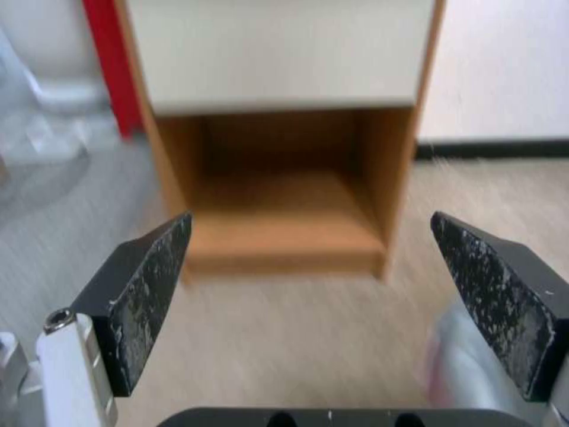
Depth estimate for point x=357, y=44, please. Give it in millimetres. Leave out the unit.
362

distance from camera to point x=320, y=336 in millimetres? Leave out the unit.
496

Which one is less deep in the scene, point x=295, y=258 or point x=94, y=35?
point x=295, y=258

Quick sanity check: point x=23, y=42 more than 1800 millimetres out from the camera?
nope

What's the as-the-crow-flies distance from point x=252, y=150 to point x=357, y=44 in millimetres? Leave out the unit.
412

Point x=252, y=150 — depth in millimetres? Leave out the unit.
733

depth from camera for point x=297, y=180
Give it in millimetres. Leave out the unit.
656

How far do you reckon point x=295, y=258 is from point x=94, y=35 in millimetres? Leave out the unit.
712

